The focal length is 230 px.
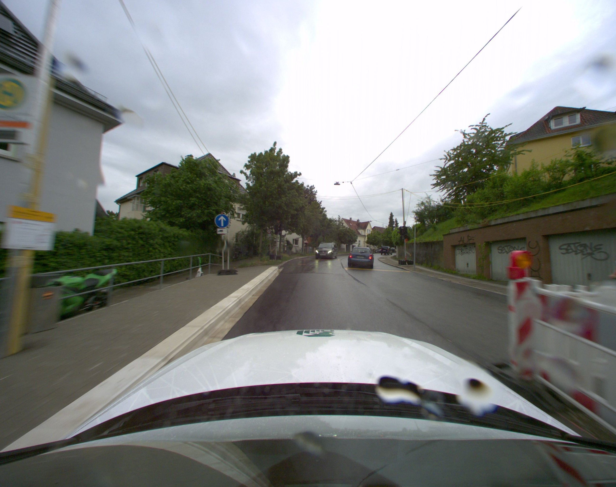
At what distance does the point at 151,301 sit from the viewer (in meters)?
5.27

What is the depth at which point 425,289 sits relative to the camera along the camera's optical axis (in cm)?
807

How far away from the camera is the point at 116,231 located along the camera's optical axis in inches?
299

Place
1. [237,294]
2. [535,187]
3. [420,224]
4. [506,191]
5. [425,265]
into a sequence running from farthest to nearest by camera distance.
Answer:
[420,224] > [425,265] > [506,191] > [535,187] > [237,294]

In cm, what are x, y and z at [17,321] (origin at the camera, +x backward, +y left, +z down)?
(-277, 354, 94)

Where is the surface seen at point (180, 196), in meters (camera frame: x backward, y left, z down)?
(-15.34, 8.75, -3.03)

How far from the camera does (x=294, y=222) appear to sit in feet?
77.4

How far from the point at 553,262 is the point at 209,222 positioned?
18528mm

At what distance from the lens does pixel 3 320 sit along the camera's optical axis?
309cm

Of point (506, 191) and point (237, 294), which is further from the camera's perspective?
point (506, 191)

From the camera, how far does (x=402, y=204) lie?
18227 mm

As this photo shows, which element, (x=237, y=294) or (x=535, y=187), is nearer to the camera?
(x=237, y=294)

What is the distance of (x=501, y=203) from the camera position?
48.2 feet

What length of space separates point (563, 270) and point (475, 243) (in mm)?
4601

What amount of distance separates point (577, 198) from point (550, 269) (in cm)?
297

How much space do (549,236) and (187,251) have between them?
16.8 m

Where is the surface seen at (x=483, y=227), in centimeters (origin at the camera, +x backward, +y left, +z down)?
(-1206, -894, -76)

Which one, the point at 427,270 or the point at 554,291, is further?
the point at 427,270

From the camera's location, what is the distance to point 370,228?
7445 cm

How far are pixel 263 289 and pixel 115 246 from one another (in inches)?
195

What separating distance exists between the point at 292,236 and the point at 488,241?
3354 centimetres

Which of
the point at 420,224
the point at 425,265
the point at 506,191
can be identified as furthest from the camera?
the point at 420,224

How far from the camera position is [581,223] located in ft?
25.4
